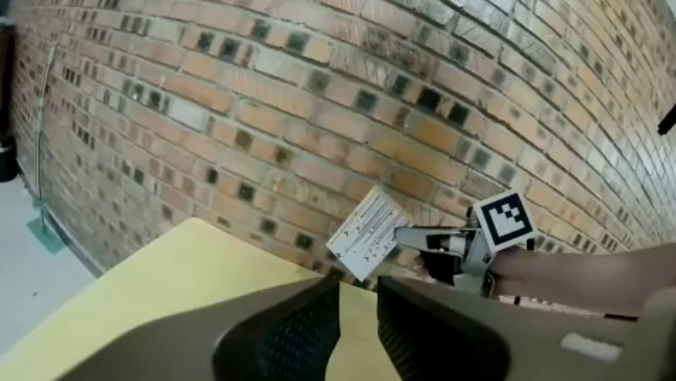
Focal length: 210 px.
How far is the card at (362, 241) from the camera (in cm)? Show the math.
Physical span ≈ 13.9 cm
Endpoints: (342, 264), (396, 203)
Span in the image = √((396 − 342)² + (264 − 203)²) = 81 px
Distance = focal length × physical span ÷ span in the image = 210 × 13.9 ÷ 81 = 36.0 cm
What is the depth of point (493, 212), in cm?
23.2
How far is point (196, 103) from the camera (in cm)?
43.4
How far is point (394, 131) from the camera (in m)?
0.447
